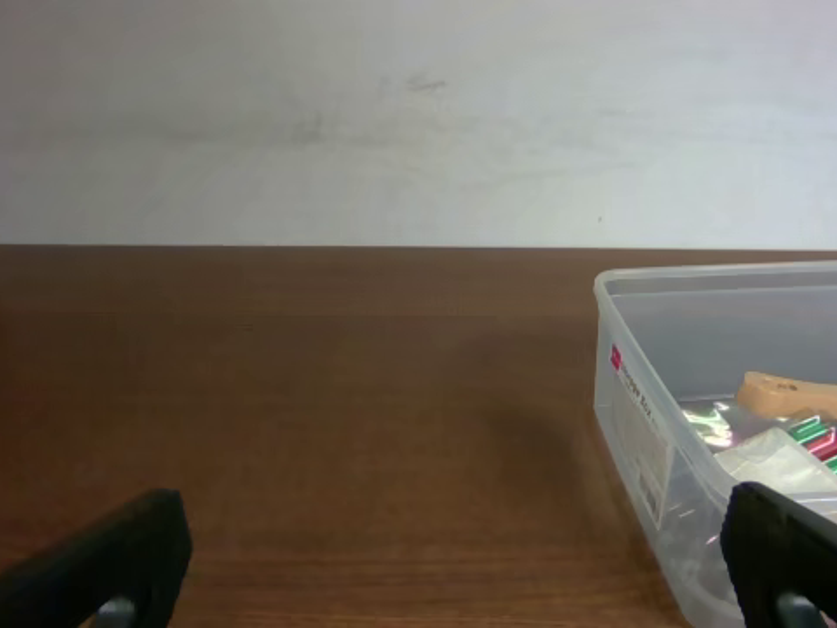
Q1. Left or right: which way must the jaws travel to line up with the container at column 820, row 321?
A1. That's right.

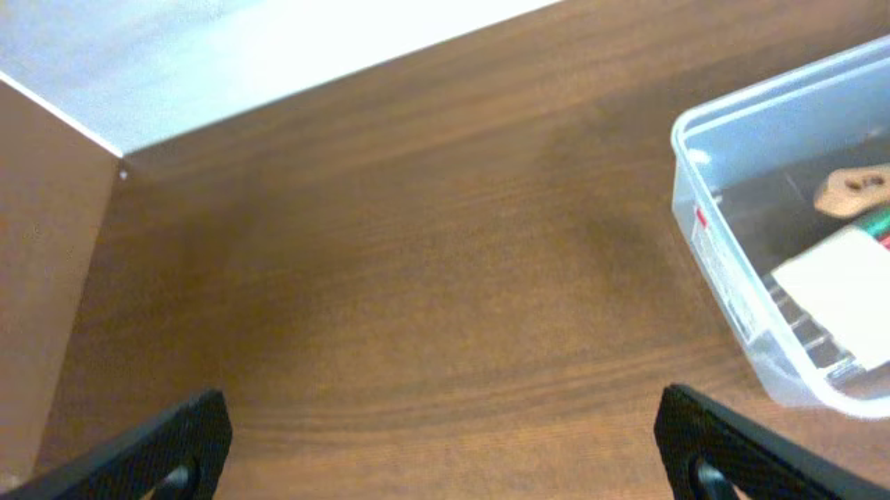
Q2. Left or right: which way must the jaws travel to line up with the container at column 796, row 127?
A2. That's right.

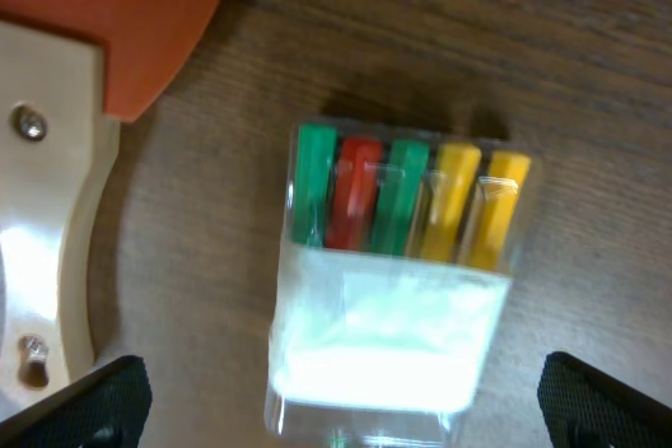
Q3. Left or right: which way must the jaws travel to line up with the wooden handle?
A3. That's left.

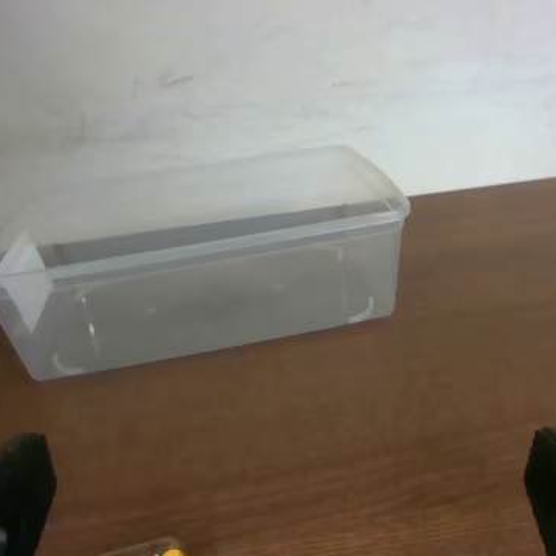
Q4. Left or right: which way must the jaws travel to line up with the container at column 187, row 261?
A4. That's left.

